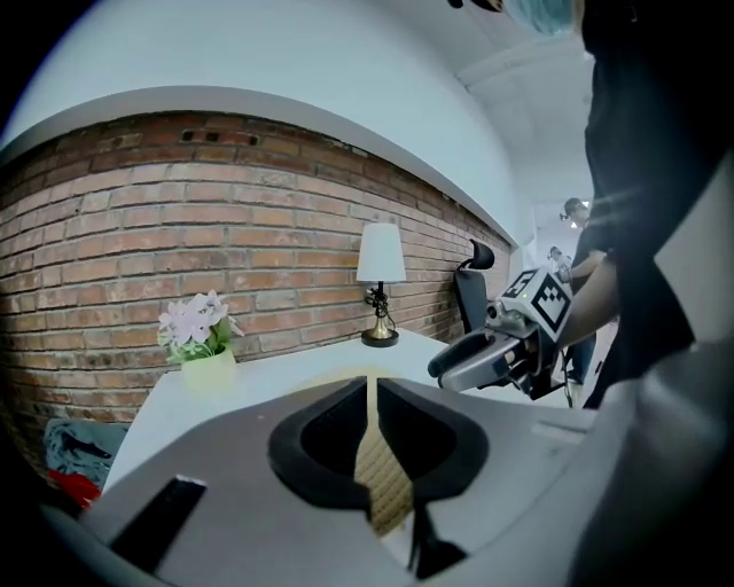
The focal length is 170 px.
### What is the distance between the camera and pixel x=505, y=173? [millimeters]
About 1415 mm

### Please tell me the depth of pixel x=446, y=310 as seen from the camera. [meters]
About 1.031 m

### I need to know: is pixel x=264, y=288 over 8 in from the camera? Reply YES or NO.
YES

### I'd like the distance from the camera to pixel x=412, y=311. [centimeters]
About 81.8 cm

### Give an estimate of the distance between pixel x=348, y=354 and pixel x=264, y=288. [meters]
About 0.303 m

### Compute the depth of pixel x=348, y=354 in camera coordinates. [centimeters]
About 49.3 cm

